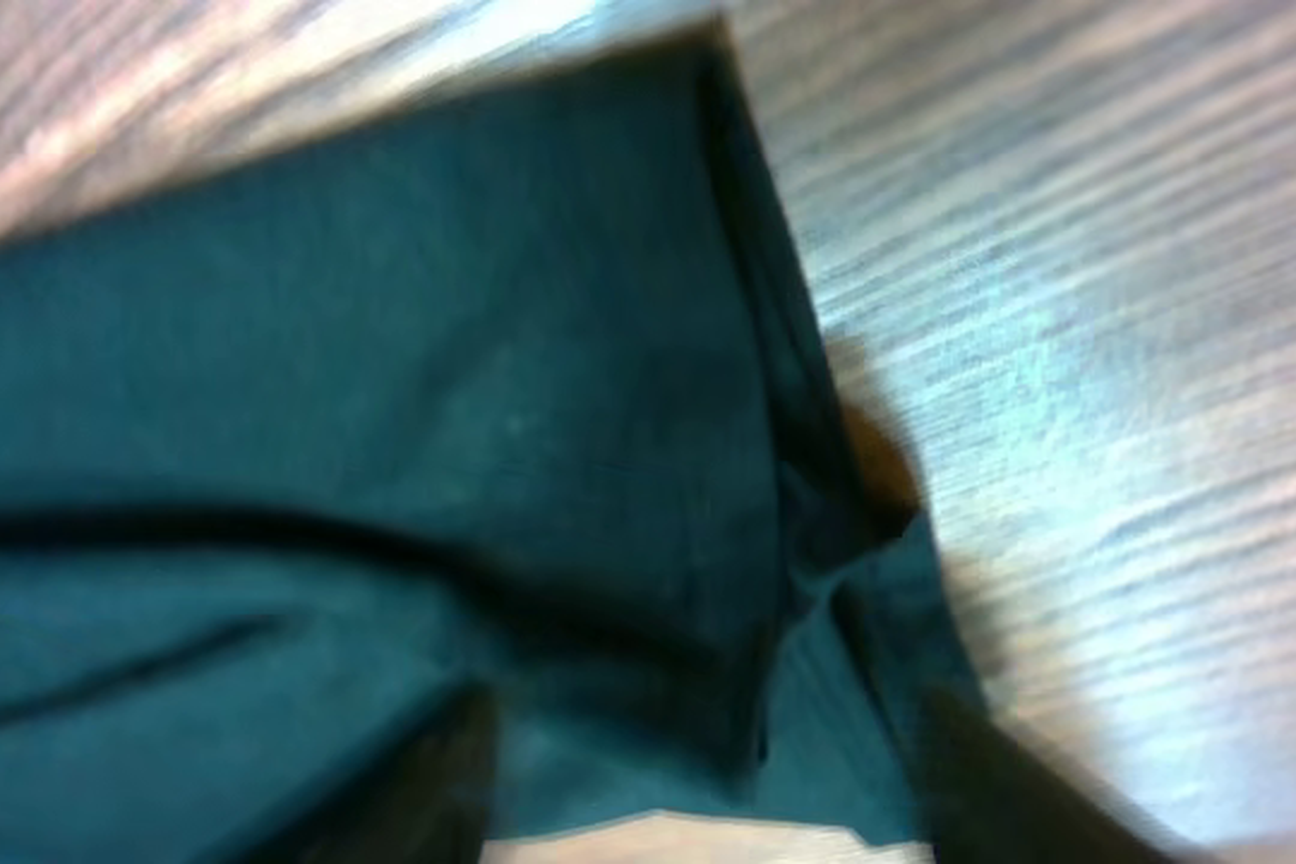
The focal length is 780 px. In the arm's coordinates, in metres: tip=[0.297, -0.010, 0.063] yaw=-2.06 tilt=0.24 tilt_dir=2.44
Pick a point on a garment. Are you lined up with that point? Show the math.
Garment: at (399, 459)
Going straight down, the gripper lands at: (723, 387)
Gap right in the picture ≈ -0.066 m
Gap up in the picture ≈ -0.018 m
Picture right, in the arm's axes = (cos(yaw), sin(yaw)) = (cos(-2.06), sin(-2.06)) = (-0.470, -0.883)
Picture up, in the arm's axes = (-sin(yaw), cos(yaw)) = (0.883, -0.470)
Move = gap right * picture right + gap up * picture up = -0.066 * (-0.470, -0.883) + (-0.018) * (0.883, -0.470) = (0.015, 0.067) m
Goal = tip + move = (0.297, -0.010) + (0.015, 0.067) = (0.312, 0.057) m
Length of the move = sqrt(0.015^2 + 0.067^2) = 0.069 m
Lined up (within 0.02 m)? 0.069 >= 0.02, so no
